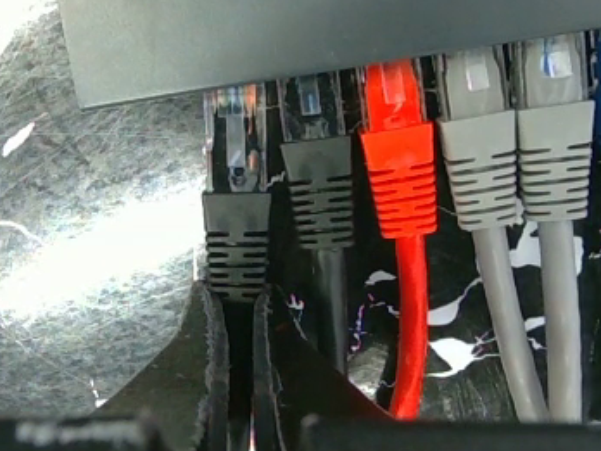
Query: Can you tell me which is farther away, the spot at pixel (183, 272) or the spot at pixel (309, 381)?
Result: the spot at pixel (183, 272)
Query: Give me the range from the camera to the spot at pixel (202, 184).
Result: 14.7 centimetres
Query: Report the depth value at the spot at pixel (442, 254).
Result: 14.9 centimetres
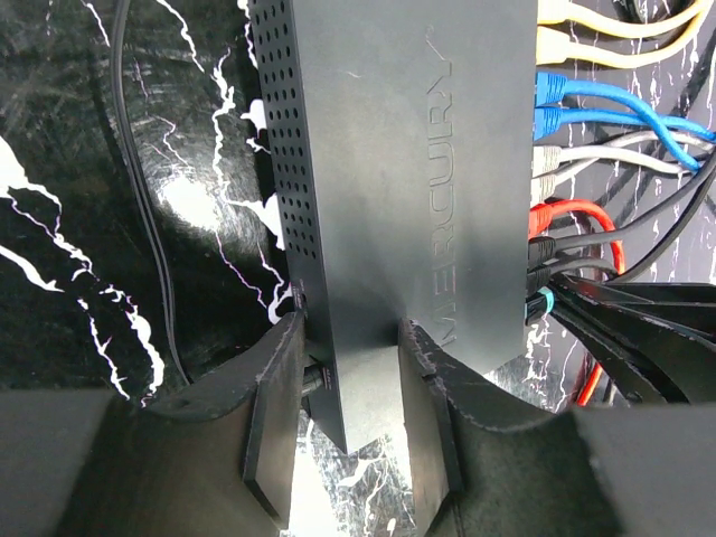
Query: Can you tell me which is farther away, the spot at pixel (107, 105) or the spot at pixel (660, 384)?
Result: the spot at pixel (660, 384)
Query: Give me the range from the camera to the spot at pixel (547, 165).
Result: 19.2 centimetres
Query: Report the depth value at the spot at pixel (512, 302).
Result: 18.2 centimetres
